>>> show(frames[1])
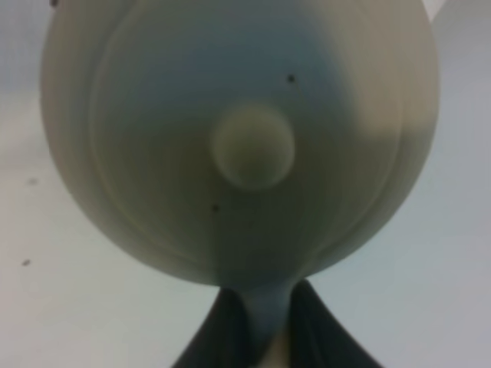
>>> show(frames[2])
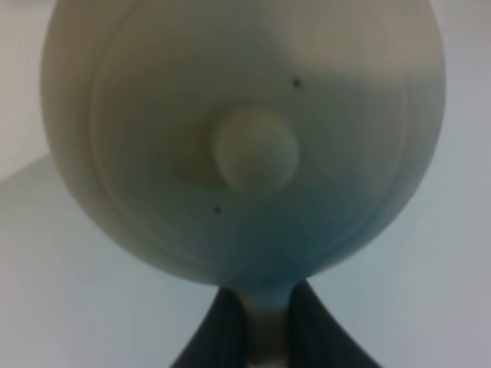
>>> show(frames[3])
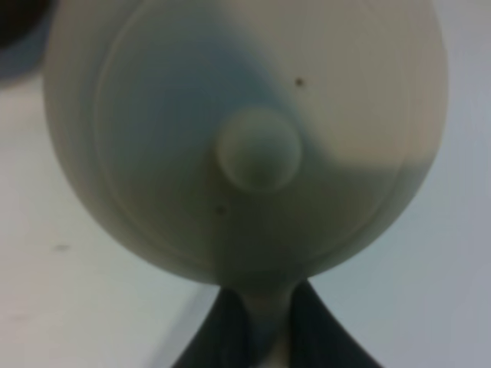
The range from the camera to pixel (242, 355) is 97mm.
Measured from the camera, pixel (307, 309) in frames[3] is 99mm away.
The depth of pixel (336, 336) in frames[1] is 89mm.
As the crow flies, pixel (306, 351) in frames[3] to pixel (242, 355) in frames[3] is 17mm.
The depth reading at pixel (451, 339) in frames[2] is 222mm.
